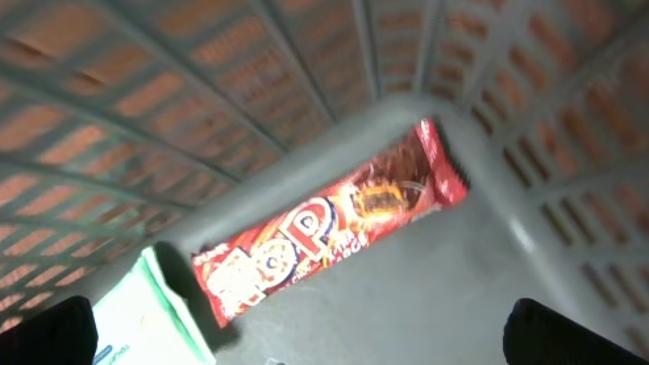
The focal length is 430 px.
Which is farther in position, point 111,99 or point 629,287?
point 629,287

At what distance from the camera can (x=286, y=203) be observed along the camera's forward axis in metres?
0.275

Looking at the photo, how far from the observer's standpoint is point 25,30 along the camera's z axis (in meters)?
0.102

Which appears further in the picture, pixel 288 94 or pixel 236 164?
pixel 236 164

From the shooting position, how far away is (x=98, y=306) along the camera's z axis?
0.273 meters

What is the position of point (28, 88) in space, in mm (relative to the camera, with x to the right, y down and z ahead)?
(-88, -28, 119)

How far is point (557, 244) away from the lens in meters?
0.241

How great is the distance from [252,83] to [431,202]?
5.19 inches

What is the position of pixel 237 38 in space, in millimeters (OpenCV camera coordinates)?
(-31, -51, 148)

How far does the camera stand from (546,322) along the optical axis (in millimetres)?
83

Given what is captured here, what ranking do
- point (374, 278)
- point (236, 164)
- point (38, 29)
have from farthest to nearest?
1. point (374, 278)
2. point (236, 164)
3. point (38, 29)

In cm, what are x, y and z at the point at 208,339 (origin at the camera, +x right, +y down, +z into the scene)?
(-7.6, 10.3, 27.8)

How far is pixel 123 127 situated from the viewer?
159 mm

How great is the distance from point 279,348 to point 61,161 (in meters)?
0.175

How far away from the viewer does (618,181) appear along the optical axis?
0.168m

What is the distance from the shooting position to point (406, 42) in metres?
0.210

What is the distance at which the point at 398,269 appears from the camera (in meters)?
0.263

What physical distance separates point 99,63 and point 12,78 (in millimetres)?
23

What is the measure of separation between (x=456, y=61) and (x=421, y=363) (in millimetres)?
170

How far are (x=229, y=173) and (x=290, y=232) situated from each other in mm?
51

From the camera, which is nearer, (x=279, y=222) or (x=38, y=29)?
(x=38, y=29)

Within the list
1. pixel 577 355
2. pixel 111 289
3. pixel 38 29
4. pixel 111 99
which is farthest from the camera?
pixel 111 289

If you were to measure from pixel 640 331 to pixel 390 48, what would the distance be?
181 mm
